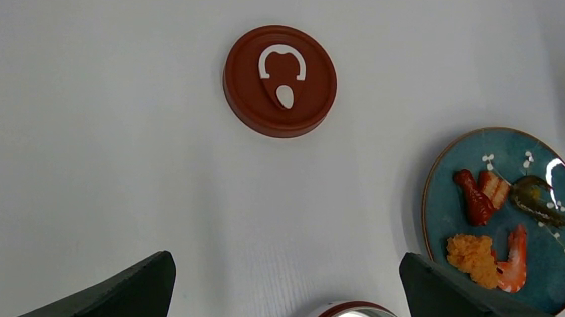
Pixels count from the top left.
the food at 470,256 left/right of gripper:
right
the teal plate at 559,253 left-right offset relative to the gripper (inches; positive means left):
-11.8
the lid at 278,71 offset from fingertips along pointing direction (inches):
10.9
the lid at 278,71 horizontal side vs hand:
left
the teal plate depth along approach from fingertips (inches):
6.6
